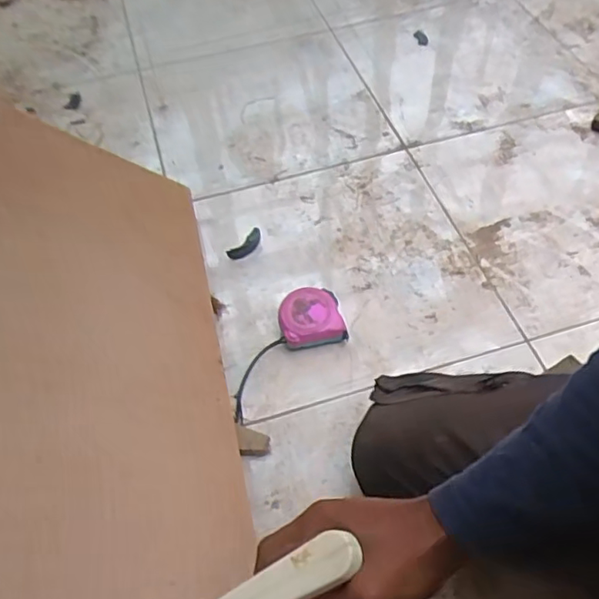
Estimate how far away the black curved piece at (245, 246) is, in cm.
86.3
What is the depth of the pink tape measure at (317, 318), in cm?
75.6
